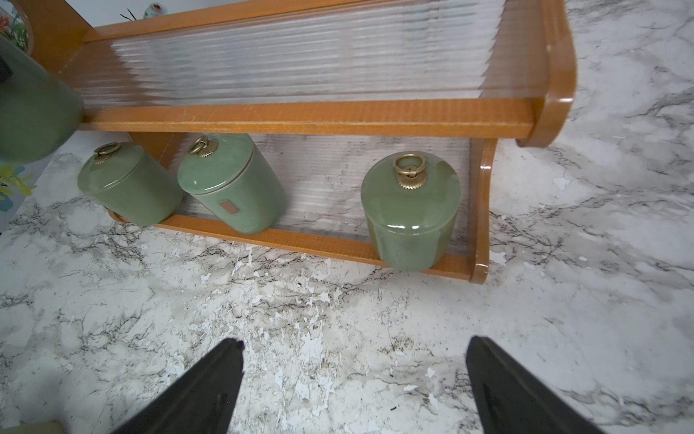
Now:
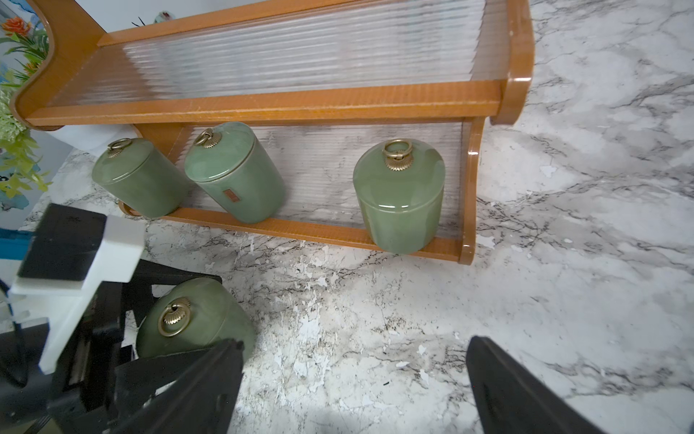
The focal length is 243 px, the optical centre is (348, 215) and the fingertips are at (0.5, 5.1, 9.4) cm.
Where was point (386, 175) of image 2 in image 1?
[397, 193]
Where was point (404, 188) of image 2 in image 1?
[416, 208]
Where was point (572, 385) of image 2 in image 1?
[589, 414]
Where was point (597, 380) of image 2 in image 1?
[616, 409]
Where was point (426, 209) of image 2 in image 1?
[439, 231]
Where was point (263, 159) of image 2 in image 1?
[262, 168]
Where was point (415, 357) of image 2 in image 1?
[424, 380]
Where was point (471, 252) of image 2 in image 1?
[485, 272]
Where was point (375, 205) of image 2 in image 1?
[384, 225]
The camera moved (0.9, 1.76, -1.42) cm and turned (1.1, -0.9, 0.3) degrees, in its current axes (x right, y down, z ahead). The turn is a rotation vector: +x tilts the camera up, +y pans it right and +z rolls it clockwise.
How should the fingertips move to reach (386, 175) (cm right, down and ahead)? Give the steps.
Same point in image 1: (397, 193)
Lens distortion: small
Without the rotation = (397, 193) rotated by (-1.1, 0.9, -0.3) degrees = (401, 197)
Parallax in y = 197 − 175 = 22 px
Pixels from centre = 197 − 215 = -18 px
Depth = (focal length × move down − pixels from centre × move ahead) ÷ parallax = (243 × 1.76 − (-18) × (-1.42)) ÷ 22 = (427.68 − 25.56) ÷ 22 = 402.12 ÷ 22 = 18.3 cm
Right of the camera ≈ 2.9 cm
Down from the camera ≈ -2.8 cm
From the fingertips = (right, down, depth) − fingertips = (2.9, -2.8, 18.3) − (0.5, 5.1, 9.4) = (2.4, -7.9, 8.9) cm
Between the fingers? no
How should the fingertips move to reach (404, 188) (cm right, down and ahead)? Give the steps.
Same point in image 1: (416, 208)
Lens distortion: small
Without the rotation = (416, 208) rotated by (-1.1, 0.9, -0.3) degrees = (420, 212)
Parallax in y = 212 − 188 = 24 px
Pixels from centre = 212 − 215 = -3 px
Depth = (focal length × move down − pixels from centre × move ahead) ÷ parallax = (243 × 1.76 − (-3) × (-1.42)) ÷ 24 = (427.68 − 4.26) ÷ 24 = 423.42 ÷ 24 = 17.6 cm
Right of the camera ≈ 4.1 cm
Down from the camera ≈ -1.8 cm
From the fingertips = (right, down, depth) − fingertips = (4.1, -1.8, 17.6) − (0.5, 5.1, 9.4) = (3.6, -6.9, 8.2) cm
Between the fingers? no
